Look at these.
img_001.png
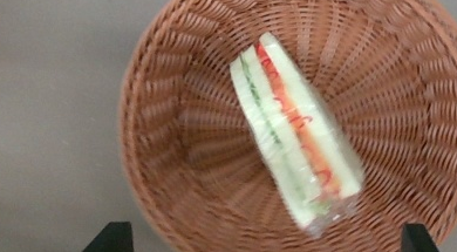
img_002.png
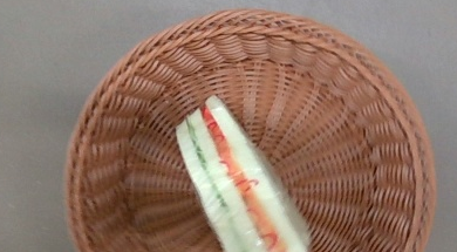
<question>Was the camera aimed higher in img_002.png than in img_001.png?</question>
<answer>Yes.</answer>
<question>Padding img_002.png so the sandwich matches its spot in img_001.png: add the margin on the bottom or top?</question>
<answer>Bottom.</answer>
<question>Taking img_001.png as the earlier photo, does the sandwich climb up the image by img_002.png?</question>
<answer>No.</answer>
